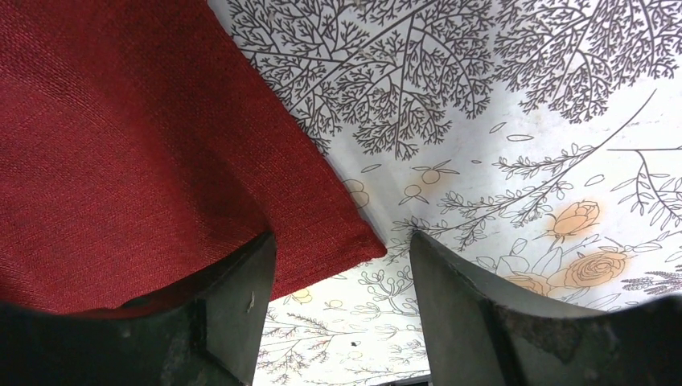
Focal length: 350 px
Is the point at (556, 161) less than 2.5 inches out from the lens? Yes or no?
No
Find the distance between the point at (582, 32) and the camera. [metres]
0.10 metres
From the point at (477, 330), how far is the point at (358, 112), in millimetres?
73 millimetres
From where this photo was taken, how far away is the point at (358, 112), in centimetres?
11 centimetres
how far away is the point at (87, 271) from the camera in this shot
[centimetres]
16 centimetres
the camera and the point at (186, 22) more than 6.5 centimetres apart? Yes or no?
Yes
